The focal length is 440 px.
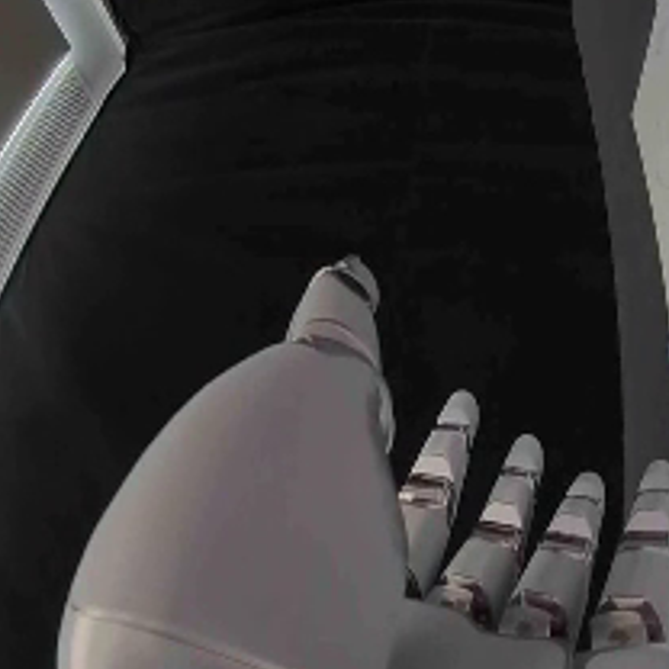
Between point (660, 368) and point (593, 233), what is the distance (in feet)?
1.633

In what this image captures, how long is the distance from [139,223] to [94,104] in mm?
718

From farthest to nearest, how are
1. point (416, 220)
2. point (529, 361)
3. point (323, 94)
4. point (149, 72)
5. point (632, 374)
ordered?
point (149, 72), point (323, 94), point (416, 220), point (529, 361), point (632, 374)

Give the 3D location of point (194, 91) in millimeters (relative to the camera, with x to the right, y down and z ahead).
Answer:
(-430, -600, 1216)

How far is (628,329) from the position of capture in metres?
0.315

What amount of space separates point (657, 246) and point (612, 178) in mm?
141

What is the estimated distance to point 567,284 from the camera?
2.145 ft

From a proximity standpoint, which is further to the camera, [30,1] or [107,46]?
[107,46]

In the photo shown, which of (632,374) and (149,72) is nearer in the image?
(632,374)

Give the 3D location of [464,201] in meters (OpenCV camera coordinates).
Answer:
(0.242, -0.200, 0.773)

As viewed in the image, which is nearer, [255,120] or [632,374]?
[632,374]

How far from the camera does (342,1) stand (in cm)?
115.2

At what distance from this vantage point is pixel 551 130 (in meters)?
0.763

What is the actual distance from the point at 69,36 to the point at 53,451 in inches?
47.73

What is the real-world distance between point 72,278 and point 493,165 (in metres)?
1.106

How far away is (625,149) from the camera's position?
0.325 meters

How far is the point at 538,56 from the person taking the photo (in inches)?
33.15

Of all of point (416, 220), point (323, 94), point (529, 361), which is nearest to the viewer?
point (529, 361)

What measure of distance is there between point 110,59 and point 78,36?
159 millimetres

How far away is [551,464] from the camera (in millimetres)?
567

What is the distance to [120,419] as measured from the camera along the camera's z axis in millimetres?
858

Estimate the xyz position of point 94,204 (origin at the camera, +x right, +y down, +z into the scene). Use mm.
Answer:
(-733, -320, 1186)

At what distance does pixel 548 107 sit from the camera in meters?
0.784
